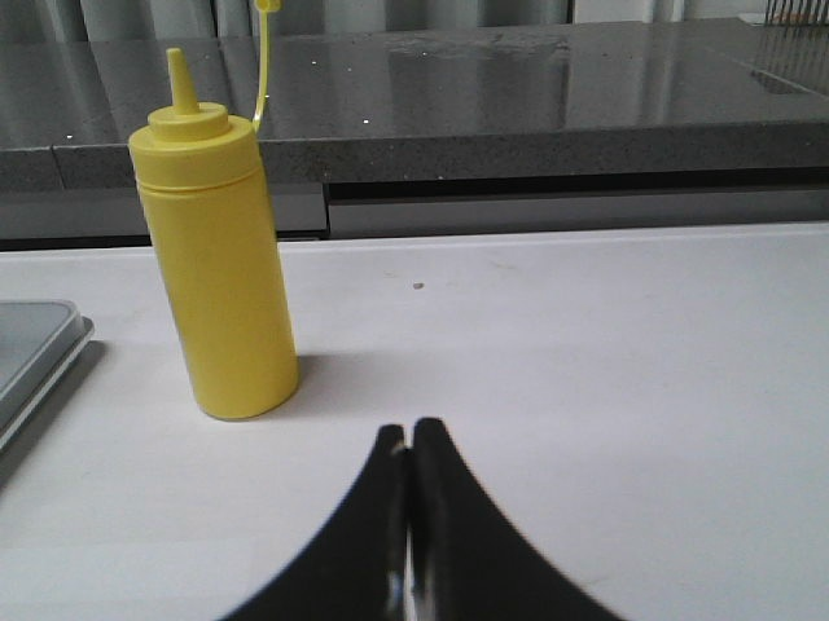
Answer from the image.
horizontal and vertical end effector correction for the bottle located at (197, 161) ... left 0.103 m, up 0.025 m
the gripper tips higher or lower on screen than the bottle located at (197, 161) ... lower
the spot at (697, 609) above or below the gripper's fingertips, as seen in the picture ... below
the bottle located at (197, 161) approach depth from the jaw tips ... 0.202 m
